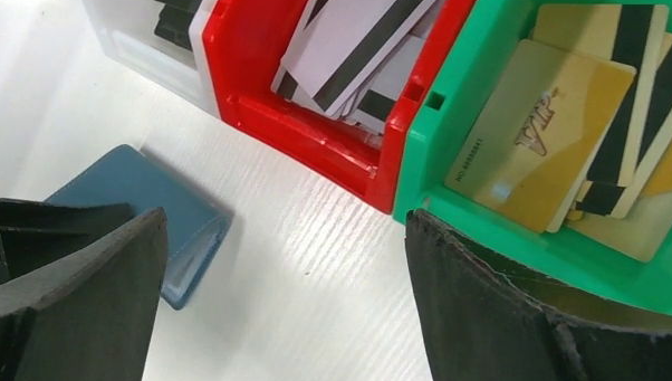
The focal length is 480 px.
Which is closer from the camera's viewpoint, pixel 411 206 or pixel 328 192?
pixel 411 206

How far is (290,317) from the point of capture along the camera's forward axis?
0.990 ft

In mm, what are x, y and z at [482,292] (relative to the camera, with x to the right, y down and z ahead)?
(27, 19, 94)

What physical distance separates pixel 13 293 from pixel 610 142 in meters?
0.244

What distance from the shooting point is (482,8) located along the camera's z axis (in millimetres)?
194

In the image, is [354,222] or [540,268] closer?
[540,268]

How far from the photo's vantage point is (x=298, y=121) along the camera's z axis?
259mm

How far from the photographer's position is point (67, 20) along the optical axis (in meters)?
0.393

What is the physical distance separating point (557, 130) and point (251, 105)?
0.158 metres

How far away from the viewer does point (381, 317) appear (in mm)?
282

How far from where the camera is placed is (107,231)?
0.928 ft

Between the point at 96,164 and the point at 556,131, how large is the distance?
289mm

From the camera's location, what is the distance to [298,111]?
0.276 m

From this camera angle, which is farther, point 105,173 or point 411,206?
point 105,173

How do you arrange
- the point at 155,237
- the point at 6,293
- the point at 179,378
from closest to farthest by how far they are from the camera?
the point at 6,293, the point at 155,237, the point at 179,378

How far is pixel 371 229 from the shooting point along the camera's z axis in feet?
0.940

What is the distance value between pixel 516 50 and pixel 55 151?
360 mm

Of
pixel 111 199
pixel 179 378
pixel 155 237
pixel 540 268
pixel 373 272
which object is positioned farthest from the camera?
pixel 179 378

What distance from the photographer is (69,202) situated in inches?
11.95

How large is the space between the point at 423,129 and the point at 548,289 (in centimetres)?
11.7

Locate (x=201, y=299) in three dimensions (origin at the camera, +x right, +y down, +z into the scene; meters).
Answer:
(-0.092, 0.075, 0.326)

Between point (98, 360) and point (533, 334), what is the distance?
0.080 metres

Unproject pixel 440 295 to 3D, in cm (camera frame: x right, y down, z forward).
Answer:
(2.4, 2.5, 11.9)
